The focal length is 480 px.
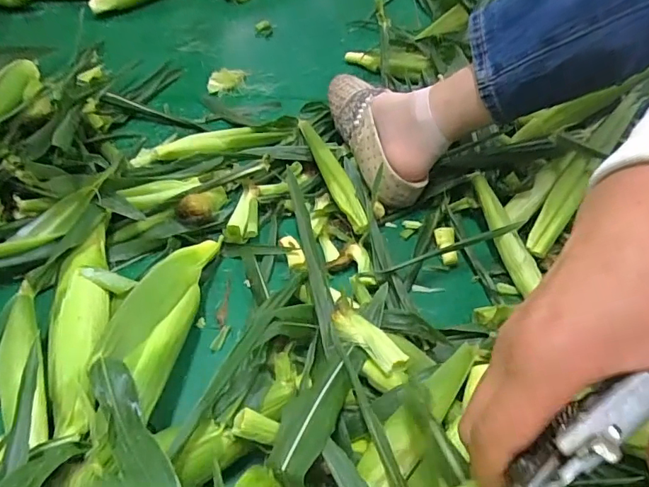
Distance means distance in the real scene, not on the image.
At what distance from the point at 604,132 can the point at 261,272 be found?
0.443 meters

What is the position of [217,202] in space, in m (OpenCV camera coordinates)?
(-0.139, -0.053, 0.627)

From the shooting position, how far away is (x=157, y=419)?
46.0 cm

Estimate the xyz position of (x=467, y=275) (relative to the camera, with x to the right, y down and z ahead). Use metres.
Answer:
(0.170, 0.038, 0.573)

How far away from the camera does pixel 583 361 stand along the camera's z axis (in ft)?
0.576

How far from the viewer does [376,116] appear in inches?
24.98

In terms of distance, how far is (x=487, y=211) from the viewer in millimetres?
606

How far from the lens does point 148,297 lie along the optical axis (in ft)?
1.523

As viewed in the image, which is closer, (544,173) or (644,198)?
(644,198)

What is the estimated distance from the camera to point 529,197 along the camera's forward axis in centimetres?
58.8

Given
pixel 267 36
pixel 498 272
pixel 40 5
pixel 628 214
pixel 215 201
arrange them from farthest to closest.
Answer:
1. pixel 40 5
2. pixel 267 36
3. pixel 215 201
4. pixel 498 272
5. pixel 628 214

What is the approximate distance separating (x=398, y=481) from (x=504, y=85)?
1.295 ft

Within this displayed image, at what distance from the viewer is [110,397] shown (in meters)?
0.391

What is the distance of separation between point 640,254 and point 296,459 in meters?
0.285

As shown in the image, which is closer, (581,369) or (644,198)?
(581,369)

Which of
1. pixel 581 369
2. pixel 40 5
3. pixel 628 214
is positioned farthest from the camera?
pixel 40 5

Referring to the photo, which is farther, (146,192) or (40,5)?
(40,5)

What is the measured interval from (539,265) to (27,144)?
2.178 ft

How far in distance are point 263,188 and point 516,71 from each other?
12.99 inches

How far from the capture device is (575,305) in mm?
185

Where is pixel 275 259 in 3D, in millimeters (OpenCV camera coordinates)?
(-58, 19, 575)

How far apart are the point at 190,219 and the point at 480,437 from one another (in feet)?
1.611

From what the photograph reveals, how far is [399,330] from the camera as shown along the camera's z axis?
1.568ft
